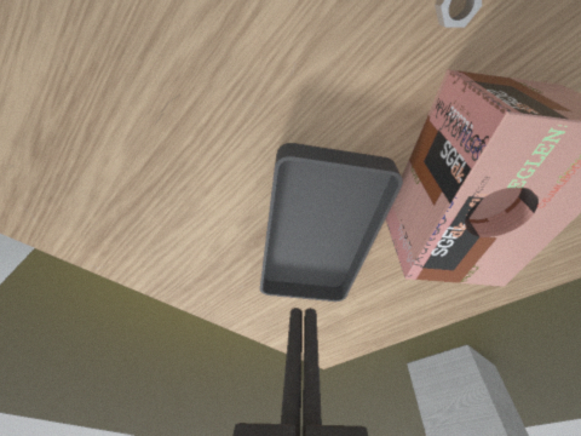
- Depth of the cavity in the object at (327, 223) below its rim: 12 mm
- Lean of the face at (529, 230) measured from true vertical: 90 deg
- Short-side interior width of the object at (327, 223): 62 mm
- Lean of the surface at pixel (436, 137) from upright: 0 deg
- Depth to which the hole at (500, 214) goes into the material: 11 mm
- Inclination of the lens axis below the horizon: 48 deg
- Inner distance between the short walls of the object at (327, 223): 116 mm
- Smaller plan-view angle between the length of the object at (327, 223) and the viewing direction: 6 deg
